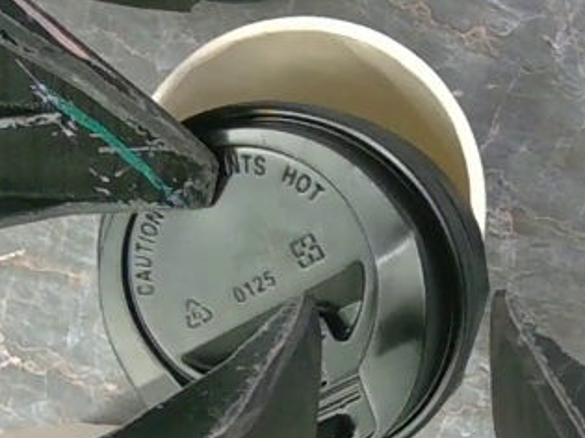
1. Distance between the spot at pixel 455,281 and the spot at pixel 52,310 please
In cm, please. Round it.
21 cm
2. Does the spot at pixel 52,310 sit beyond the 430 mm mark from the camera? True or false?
False
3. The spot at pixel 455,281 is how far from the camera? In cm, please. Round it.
16 cm
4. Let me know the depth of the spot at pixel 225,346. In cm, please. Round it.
18 cm
